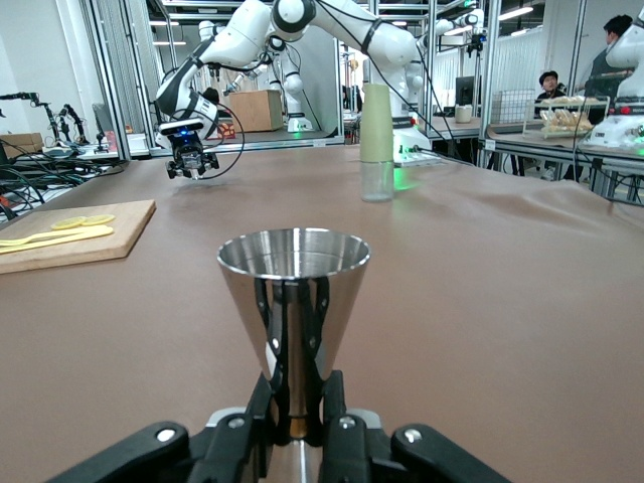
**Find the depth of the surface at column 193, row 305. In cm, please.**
about 42.5 cm

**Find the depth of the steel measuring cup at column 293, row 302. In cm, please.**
about 10.6 cm

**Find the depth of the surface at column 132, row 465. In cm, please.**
about 9.7 cm

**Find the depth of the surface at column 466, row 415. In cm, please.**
about 26.0 cm

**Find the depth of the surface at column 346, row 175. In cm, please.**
about 114.1 cm

